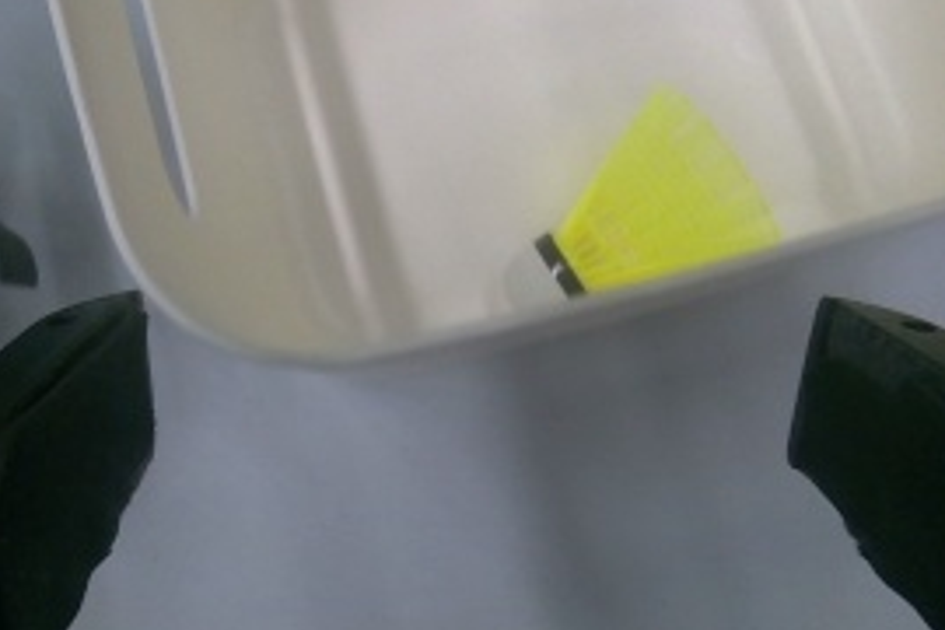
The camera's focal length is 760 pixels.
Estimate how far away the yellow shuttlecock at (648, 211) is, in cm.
28.1
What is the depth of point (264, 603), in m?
0.258
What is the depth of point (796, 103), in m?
0.279
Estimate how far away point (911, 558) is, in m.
0.075
